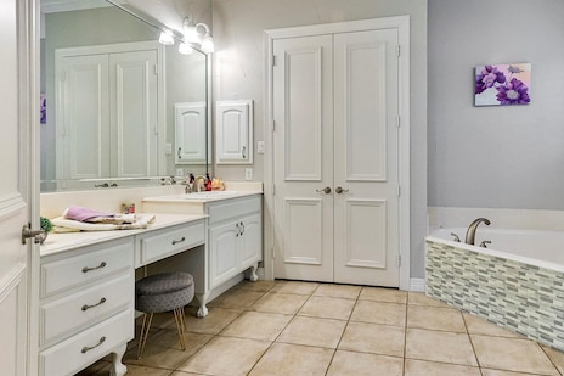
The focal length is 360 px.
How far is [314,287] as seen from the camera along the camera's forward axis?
10.9 feet

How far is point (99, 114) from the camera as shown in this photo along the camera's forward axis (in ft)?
7.95

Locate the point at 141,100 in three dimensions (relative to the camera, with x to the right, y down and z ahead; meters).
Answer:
(-1.02, -0.65, 2.77)

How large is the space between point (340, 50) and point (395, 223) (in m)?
1.64

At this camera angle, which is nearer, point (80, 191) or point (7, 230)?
point (7, 230)

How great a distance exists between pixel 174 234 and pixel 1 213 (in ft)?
4.58

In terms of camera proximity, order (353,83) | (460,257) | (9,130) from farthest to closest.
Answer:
(353,83)
(460,257)
(9,130)

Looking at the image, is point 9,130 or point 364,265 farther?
point 364,265

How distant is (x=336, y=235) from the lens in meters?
3.33

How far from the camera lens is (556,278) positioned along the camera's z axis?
2.04 metres

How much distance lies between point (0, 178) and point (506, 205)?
376 centimetres

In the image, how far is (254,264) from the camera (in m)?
3.50

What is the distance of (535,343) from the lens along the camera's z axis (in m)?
2.11

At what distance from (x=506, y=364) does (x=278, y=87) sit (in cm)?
279

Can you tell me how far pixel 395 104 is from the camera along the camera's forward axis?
307cm

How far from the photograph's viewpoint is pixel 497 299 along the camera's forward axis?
2.39 metres

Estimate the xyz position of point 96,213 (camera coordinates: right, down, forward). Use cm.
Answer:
(-99, 13, 210)

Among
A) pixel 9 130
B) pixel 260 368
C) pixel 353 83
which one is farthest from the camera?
pixel 353 83

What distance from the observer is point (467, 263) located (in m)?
2.63

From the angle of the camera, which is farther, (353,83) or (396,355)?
(353,83)

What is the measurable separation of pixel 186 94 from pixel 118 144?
0.91m

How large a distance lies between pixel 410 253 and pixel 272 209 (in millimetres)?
1343

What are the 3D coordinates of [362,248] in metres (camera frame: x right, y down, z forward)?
(0.75, 0.55, 3.24)
